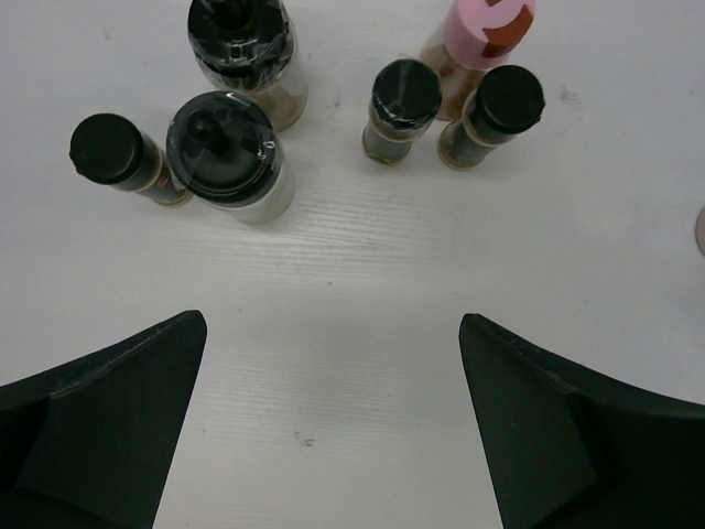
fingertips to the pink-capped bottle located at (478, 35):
19.8 cm
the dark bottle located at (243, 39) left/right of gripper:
left
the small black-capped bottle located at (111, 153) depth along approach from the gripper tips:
12.1 cm
